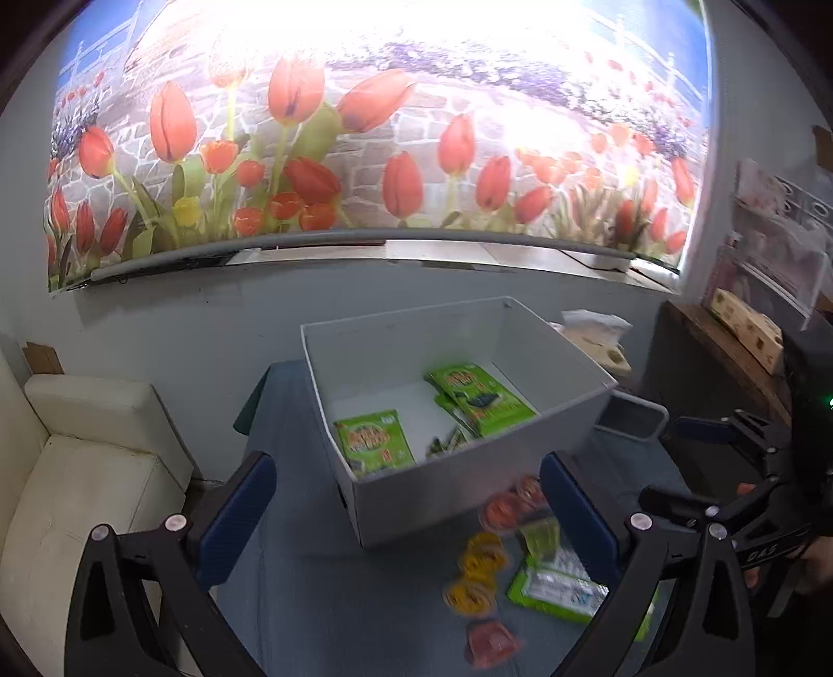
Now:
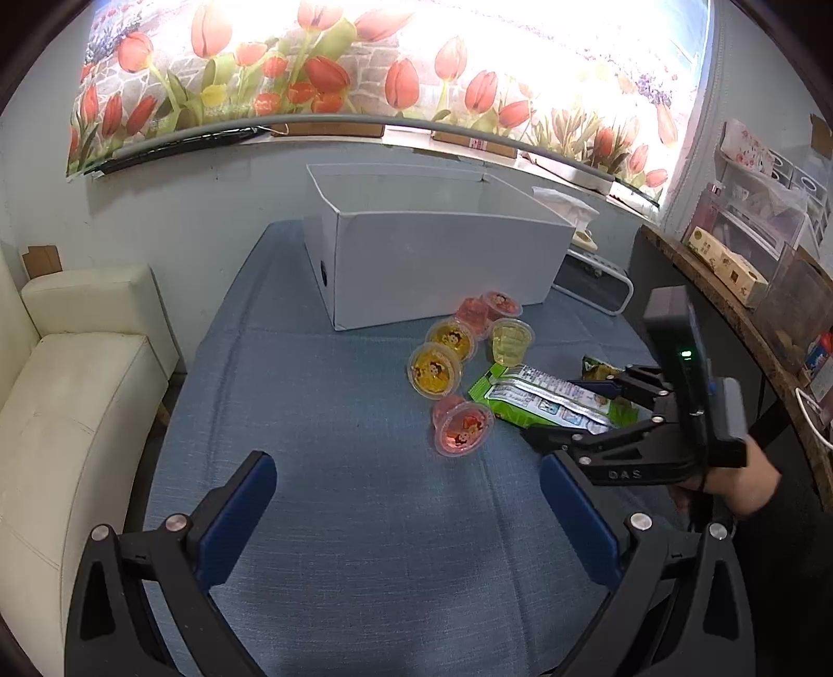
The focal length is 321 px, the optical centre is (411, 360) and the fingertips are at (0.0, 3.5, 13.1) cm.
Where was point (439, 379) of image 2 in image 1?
[474, 604]
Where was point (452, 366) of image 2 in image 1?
[487, 599]
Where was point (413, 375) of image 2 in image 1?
[448, 600]
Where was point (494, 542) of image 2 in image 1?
out of view
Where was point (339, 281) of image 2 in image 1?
[360, 521]
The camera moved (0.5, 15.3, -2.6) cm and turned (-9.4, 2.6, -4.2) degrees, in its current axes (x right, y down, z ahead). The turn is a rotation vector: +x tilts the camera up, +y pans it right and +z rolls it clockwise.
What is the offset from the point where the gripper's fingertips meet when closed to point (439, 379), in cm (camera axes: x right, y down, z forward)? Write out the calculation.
Match in image 1: (474, 604)
Lens distortion: too large to triangulate
Depth by eye ≈ 26.1 cm
Right of the camera = (x − centre x) × depth / focal length = (439 − 411) × 26.1 / 321 = 2.3 cm
Down from the camera = (y − centre y) × depth / focal length = (379 − 360) × 26.1 / 321 = 1.5 cm
From the fingertips = (right, down, depth) − fingertips = (2.3, 1.5, 26.1) − (0.0, 3.5, 13.1) = (2.3, -2.0, 13.0) cm
Between the fingers? no
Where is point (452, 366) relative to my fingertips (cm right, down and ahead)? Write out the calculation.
Match in image 1: (487, 599)
Lens distortion: too large to triangulate
Depth by eye ≈ 25.3 cm
Right of the camera = (x − centre x) × depth / focal length = (452 − 411) × 25.3 / 321 = 3.2 cm
Down from the camera = (y − centre y) × depth / focal length = (366 − 360) × 25.3 / 321 = 0.5 cm
From the fingertips = (right, down, depth) − fingertips = (3.2, 0.5, 25.3) − (0.0, 3.5, 13.1) = (3.2, -3.0, 12.2) cm
Between the fingers? no
